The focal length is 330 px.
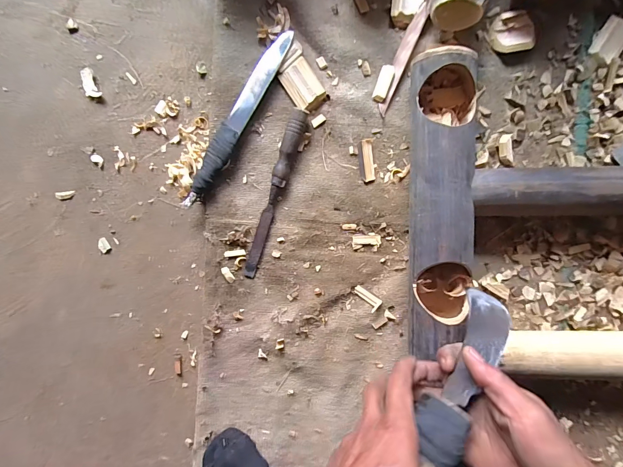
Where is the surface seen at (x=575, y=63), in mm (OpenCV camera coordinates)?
(356, -229, 457)

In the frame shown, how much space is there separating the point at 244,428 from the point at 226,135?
426 mm

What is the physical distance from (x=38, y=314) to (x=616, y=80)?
88.7 cm

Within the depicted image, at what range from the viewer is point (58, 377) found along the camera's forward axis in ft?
1.625

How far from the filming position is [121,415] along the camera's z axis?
50.5 cm

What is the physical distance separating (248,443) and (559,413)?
451mm

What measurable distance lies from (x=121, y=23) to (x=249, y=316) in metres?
0.466

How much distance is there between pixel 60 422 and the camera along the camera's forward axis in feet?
1.644

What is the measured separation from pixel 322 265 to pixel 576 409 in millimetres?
420

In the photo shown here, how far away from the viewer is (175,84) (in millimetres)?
475

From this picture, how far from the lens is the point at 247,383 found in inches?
19.53

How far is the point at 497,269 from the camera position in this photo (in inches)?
18.84

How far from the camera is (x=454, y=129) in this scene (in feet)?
1.305

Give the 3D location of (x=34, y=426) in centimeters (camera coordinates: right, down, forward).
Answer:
(-42.0, 29.3, 49.9)

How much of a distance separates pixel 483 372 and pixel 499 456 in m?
0.075

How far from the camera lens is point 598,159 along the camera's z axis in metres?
0.468

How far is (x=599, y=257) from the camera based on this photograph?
47.3 centimetres

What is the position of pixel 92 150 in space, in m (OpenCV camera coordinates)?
(-0.325, -0.123, 0.483)
